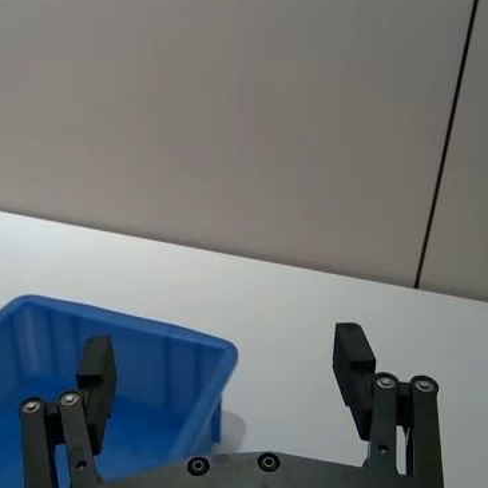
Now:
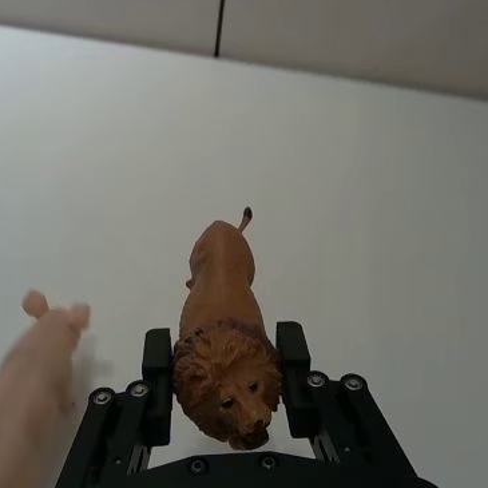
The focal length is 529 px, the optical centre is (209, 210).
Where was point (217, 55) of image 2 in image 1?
[416, 287]
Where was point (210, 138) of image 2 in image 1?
[435, 368]
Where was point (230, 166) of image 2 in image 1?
[462, 397]
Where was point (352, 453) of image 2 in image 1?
on the gripper
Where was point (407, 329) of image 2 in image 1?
out of view
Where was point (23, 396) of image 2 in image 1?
out of view
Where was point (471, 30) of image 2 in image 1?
out of view
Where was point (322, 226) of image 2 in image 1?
out of view
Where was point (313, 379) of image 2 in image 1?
on the gripper
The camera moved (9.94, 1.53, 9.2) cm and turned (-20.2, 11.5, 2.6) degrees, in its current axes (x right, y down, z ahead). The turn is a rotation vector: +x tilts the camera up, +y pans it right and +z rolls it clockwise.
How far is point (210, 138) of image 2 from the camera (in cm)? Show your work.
In image 1: (435, 368)
Lens distortion: small
Without the rotation = (435, 368) rotated by (20.2, -11.5, -2.6) degrees = (314, 166)
Shift in x = 314 - 210 = 104 px
Pixels from centre = 314 - 209 = 105 px
Depth = (focal length * move right - pixels from centre * move ahead) / shift = (529 * 9.94 - 105 * 9.2) / 104 = (5258.26 - 966) / 104 = 4292.26 / 104 = 41.3 cm
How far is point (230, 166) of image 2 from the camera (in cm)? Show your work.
In image 1: (462, 397)
Lens distortion: small
Without the rotation = (462, 397) rotated by (20.2, -11.5, -2.6) degrees = (335, 189)
Shift in x = 335 - 230 = 105 px
Pixels from centre = 335 - 209 = 126 px
Depth = (focal length * move right - pixels from centre * move ahead) / shift = (529 * 9.94 - 126 * 9.2) / 105 = (5258.26 - 1159.2) / 105 = 4099.06 / 105 = 39.0 cm
